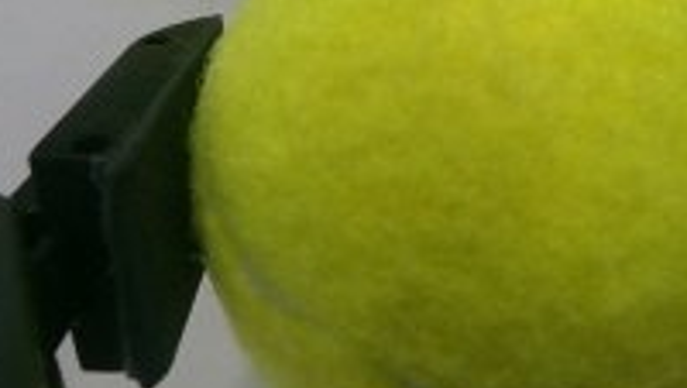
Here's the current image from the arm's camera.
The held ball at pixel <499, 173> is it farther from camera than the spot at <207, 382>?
no
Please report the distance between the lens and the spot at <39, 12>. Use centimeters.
Roughly 17.6 centimeters from the viewpoint.
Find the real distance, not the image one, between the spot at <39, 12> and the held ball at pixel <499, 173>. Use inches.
~6.1 inches
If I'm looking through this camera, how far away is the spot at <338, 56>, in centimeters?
Close to 5.3 centimeters.
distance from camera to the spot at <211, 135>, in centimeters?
6.9 centimeters, roughly.
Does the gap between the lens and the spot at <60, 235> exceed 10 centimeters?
no
